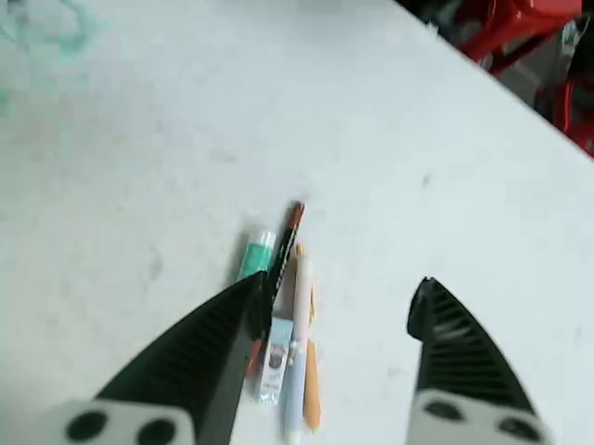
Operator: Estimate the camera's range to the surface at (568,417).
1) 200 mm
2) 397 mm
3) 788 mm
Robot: 2
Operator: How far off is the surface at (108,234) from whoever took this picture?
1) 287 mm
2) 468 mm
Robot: 1
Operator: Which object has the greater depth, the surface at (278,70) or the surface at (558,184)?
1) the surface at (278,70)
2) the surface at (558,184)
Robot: 2
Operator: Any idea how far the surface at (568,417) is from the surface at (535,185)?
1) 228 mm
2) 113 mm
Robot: 1
